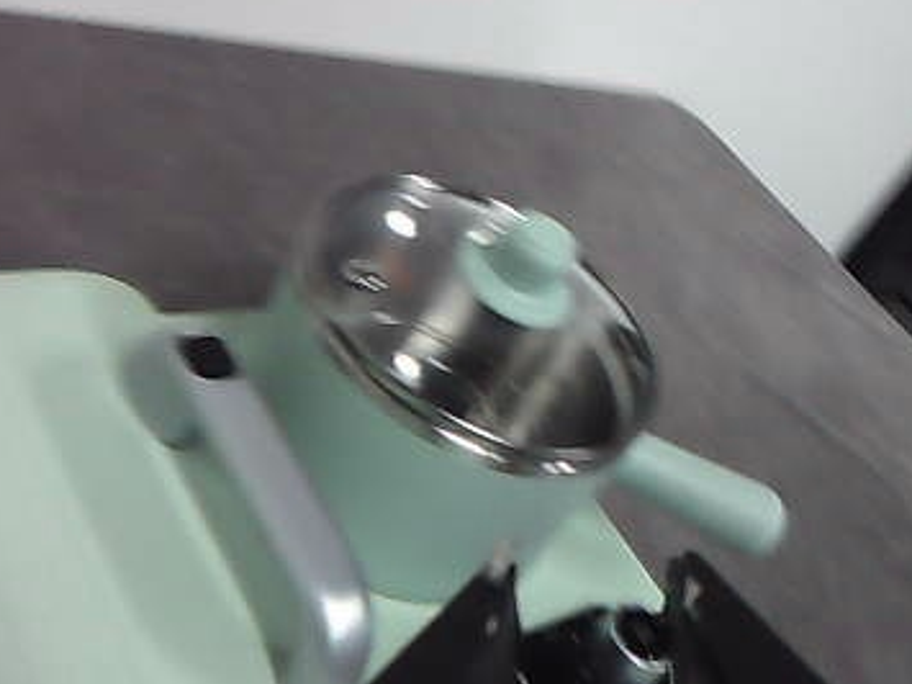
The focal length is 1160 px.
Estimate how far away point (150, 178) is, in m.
0.653
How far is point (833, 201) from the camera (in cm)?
161.2
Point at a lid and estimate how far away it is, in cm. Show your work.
Location: (458, 299)
Edge pixels: (318, 240), (651, 407)
Size in the image = √((651 - 318)² + (407 - 240)²) = 373 px
Actual size ≈ 14.8 cm
Distance from the camera = focal length × actual size / size in the image = 1160 × 14.8 / 373 = 46.0 cm
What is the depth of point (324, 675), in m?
0.350
